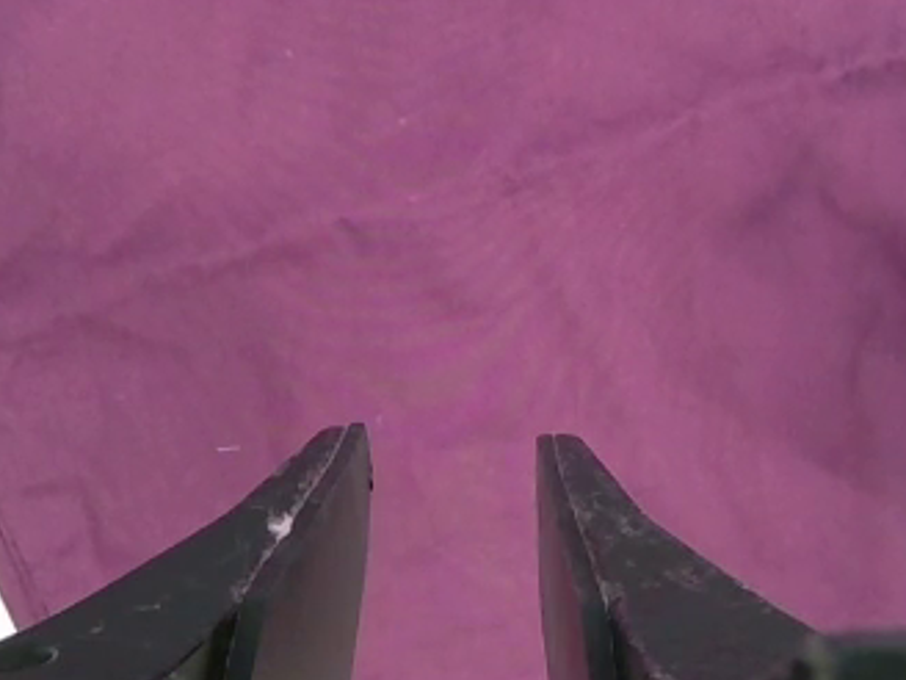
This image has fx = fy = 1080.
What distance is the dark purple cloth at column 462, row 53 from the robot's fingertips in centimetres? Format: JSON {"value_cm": 21.1}
